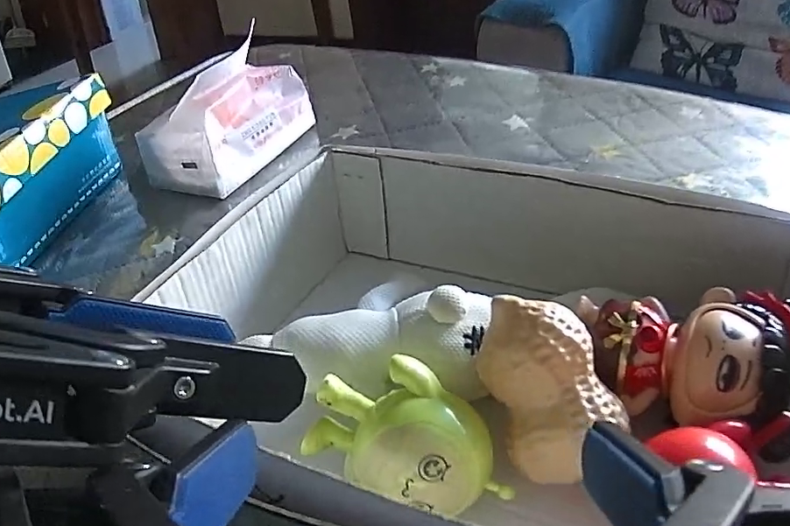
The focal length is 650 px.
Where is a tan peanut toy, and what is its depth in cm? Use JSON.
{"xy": [552, 368], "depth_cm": 21.8}
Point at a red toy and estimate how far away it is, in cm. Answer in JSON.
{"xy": [699, 445], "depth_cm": 19.1}
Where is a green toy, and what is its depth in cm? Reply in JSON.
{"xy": [419, 445], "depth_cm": 20.6}
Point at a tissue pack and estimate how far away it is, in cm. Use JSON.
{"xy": [227, 130], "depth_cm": 45.4}
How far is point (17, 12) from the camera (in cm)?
379.3
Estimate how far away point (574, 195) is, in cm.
29.8
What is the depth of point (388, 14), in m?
2.50
